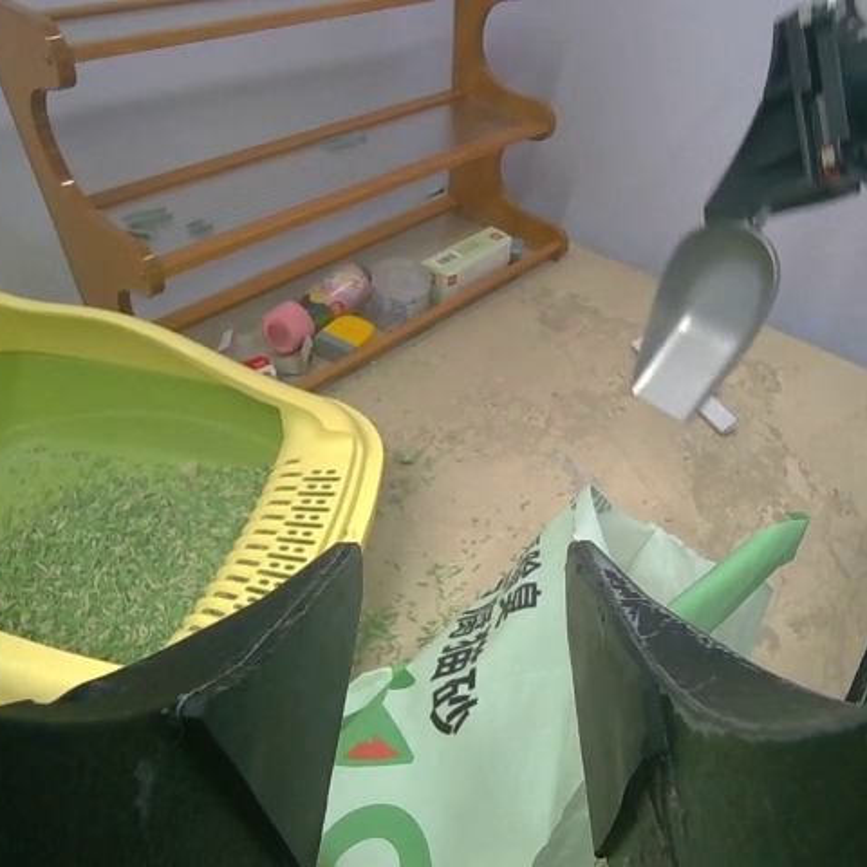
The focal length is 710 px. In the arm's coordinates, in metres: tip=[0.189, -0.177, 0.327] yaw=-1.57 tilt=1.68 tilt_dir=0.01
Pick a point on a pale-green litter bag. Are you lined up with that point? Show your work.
Pale-green litter bag: pixel (459, 754)
Spot straight below the gripper: (446, 818)
Offset right in the image ≈ 0.004 m
Offset up in the image ≈ 0.024 m
Image right, in the arm's axes = (cos(yaw), sin(yaw)) = (cos(-1.57), sin(-1.57)) = (0.001, -1.000)
Image up, in the arm's axes = (-sin(yaw), cos(yaw)) = (1.000, 0.001)
Move = offset right × image right + offset up × image up = 0.004 × (0.001, -1.000) + 0.024 × (1.000, 0.001) = (0.024, -0.004) m
Goal = tip + move = (0.189, -0.177) + (0.024, -0.004) = (0.213, -0.181) m
Length of the move = √(0.024² + (-0.004)²) = 0.024 m
Lined up (within 0.02 m)? 0.024 ≥ 0.02, so no
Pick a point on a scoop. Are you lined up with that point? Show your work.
Scoop: pixel (719, 279)
Spot straight below the gripper: (446, 818)
Offset right in the image ≈ 0.170 m
Offset up in the image ≈ 0.346 m
Image right, in the arm's axes = (cos(yaw), sin(yaw)) = (cos(-1.57), sin(-1.57)) = (0.001, -1.000)
Image up, in the arm's axes = (-sin(yaw), cos(yaw)) = (1.000, 0.001)
Move = offset right × image right + offset up × image up = 0.170 × (0.001, -1.000) + 0.346 × (1.000, 0.001) = (0.346, -0.170) m
Goal = tip + move = (0.189, -0.177) + (0.346, -0.170) = (0.535, -0.347) m
Length of the move = √(0.346² + (-0.170)²) = 0.386 m
Lined up (within 0.02 m)? 0.386 ≥ 0.02, so no
